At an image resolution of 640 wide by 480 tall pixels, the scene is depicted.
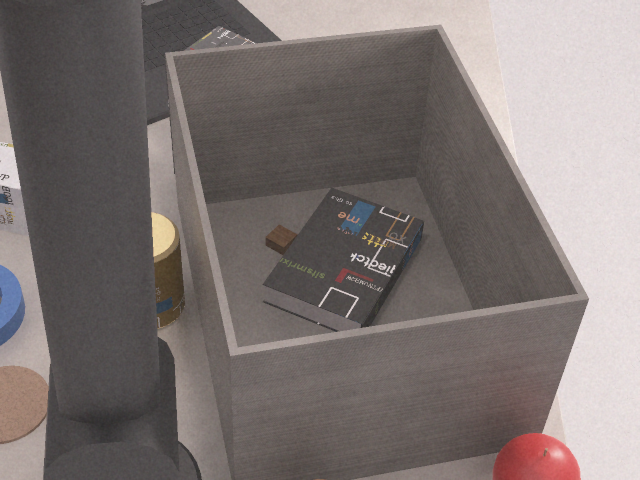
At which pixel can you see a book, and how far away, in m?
(343, 262), 1.121 m

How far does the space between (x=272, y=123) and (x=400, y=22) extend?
432 mm

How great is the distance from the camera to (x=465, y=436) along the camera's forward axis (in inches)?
37.88

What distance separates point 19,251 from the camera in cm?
115.7

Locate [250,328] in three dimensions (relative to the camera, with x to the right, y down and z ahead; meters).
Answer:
(-0.074, 0.094, 1.089)

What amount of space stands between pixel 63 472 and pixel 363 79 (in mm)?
558

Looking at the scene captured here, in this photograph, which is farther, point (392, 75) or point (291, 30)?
point (291, 30)

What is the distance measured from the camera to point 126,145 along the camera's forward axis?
597mm

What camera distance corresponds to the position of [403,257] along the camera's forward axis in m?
1.134

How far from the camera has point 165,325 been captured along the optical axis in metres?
1.084

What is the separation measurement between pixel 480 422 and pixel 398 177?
1.308 feet

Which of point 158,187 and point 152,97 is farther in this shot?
point 152,97

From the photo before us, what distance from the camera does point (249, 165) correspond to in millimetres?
1189

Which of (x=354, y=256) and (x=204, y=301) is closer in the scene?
(x=204, y=301)

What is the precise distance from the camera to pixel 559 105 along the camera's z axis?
8.739 ft

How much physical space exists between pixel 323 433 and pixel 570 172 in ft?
5.661

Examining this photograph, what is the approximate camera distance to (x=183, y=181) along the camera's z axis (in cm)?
105.5

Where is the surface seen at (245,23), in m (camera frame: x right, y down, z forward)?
(-0.106, -0.309, 1.463)
